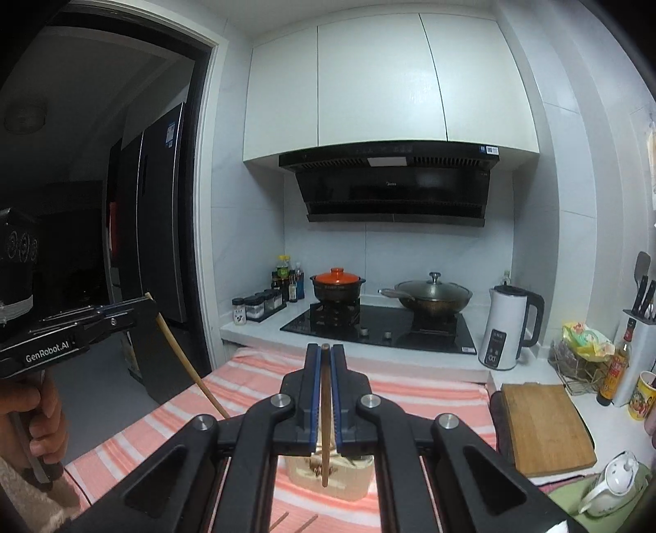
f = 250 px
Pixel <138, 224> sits 42.6 in from the camera.
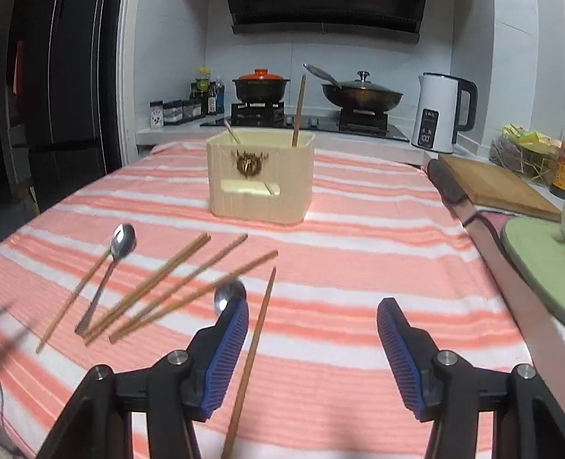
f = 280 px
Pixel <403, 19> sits 35.1 in from the camera.
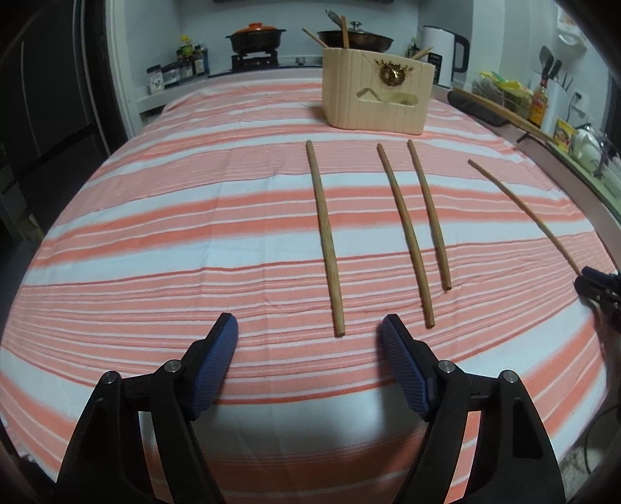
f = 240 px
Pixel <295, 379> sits 3.9 in from the camera.
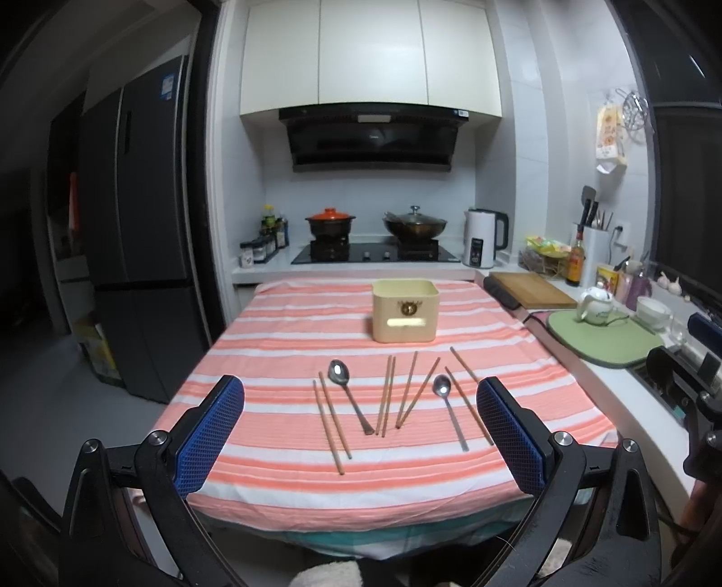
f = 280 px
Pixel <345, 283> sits 41.6 in from the camera.
